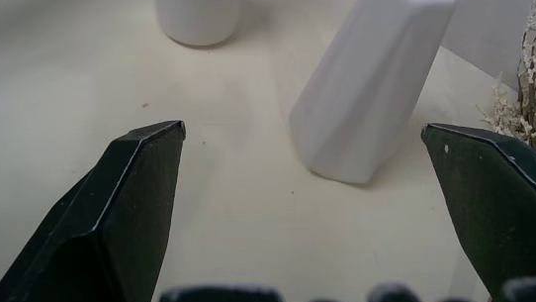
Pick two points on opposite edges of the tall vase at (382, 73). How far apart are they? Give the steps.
Actual span ≈ 6.0 cm
Opposite edges: (329, 46), (419, 92)
Apparent span = sqrt((419 - 329)^2 + (92 - 46)^2) = 101 px
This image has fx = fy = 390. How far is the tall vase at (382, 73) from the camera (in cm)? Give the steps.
Depth = focal length * actual span / apparent span = 390 * 6.0 / 101 = 23.2 cm
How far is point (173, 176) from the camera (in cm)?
9.7
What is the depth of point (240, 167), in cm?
27.5
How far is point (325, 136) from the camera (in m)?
0.26
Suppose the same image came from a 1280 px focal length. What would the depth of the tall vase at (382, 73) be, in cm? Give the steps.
Depth = focal length * actual span / apparent span = 1280 * 6.0 / 101 = 76.0 cm
